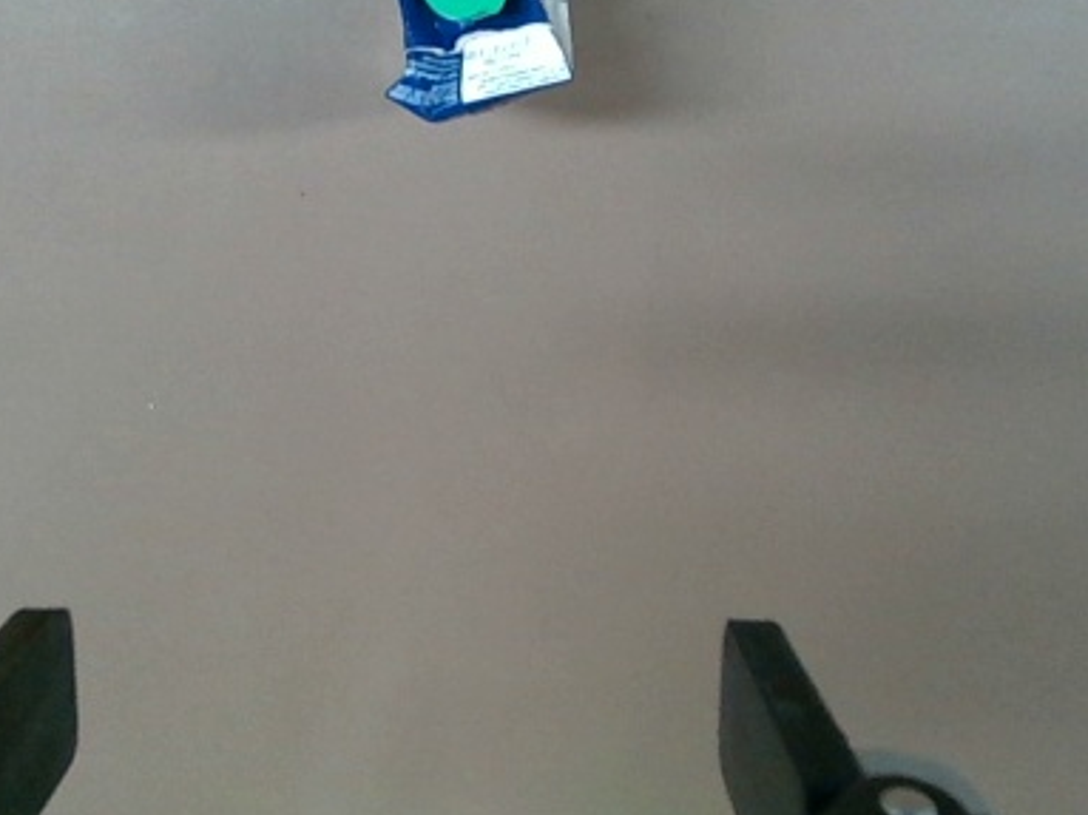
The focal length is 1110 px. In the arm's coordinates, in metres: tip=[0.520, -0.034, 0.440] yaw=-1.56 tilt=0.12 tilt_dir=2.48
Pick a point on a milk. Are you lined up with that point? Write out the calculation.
Milk: pixel (472, 12)
Going straight down, the gripper lands at: (509, 232)
Gap right in the image ≈ -0.003 m
Gap up in the image ≈ 0.109 m
Image right, in the arm's axes = (cos(yaw), sin(yaw)) = (cos(-1.56), sin(-1.56)) = (0.011, -1.000)
Image up, in the arm's axes = (-sin(yaw), cos(yaw)) = (1.000, 0.011)
Move = gap right × image right + gap up × image up = -0.003 × (0.011, -1.000) + 0.109 × (1.000, 0.011) = (0.109, 0.004) m
Target = tip + move = (0.520, -0.034) + (0.109, 0.004) = (0.629, -0.030) m
Distance to move = √(0.109² + 0.004²) = 0.109 m
Lined up (within 0.02 m)? 0.109 ≥ 0.02, so no
